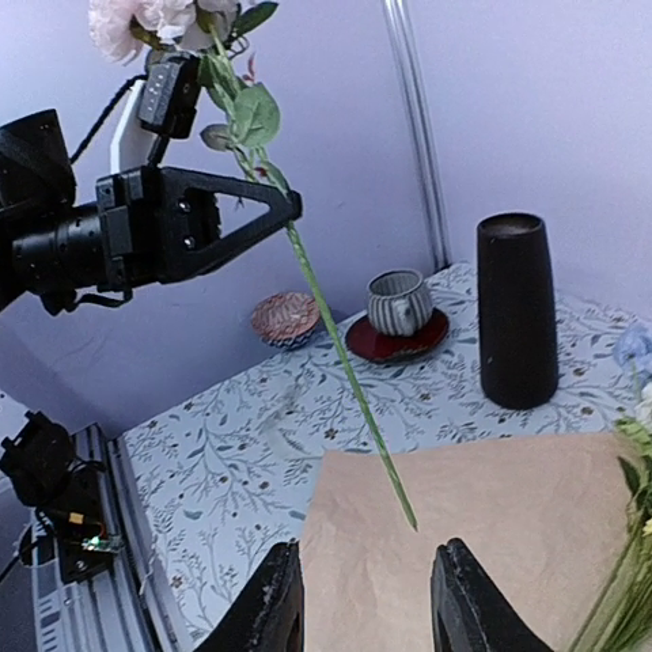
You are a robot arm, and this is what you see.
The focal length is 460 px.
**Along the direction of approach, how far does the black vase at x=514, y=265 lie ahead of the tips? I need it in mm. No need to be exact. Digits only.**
350

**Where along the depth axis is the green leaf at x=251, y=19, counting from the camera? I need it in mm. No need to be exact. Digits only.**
236

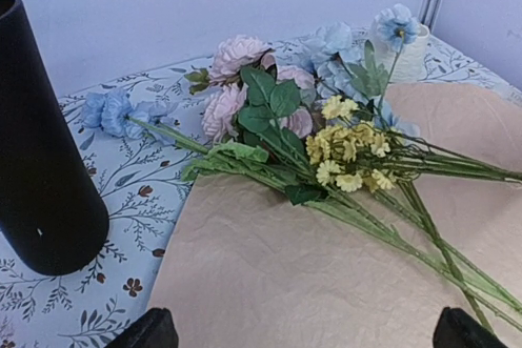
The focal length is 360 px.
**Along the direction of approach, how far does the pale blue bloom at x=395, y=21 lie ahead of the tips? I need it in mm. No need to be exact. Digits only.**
398

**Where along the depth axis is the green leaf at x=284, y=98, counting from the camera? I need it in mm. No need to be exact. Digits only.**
359

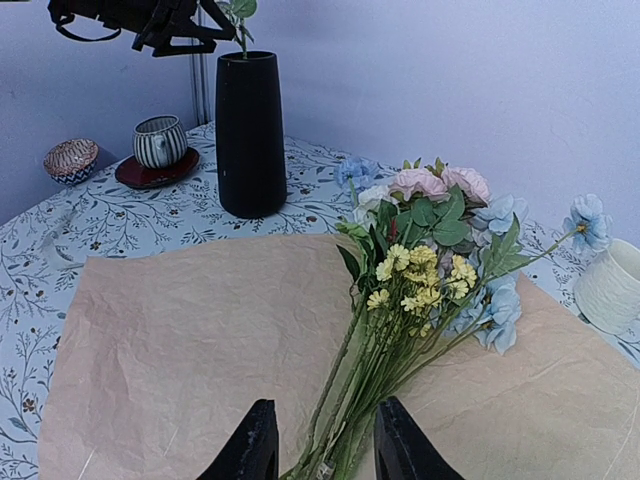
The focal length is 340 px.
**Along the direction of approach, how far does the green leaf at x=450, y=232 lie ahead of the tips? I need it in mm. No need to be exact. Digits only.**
252

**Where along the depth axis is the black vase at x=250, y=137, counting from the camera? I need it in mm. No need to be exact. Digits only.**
389

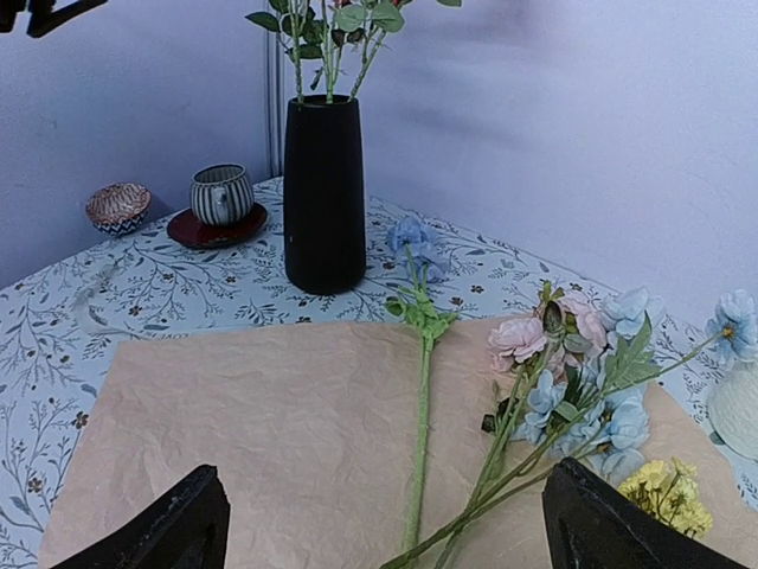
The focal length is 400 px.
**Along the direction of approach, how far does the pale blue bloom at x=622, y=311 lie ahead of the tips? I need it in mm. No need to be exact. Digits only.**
214

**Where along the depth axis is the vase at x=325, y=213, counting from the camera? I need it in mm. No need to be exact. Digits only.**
405

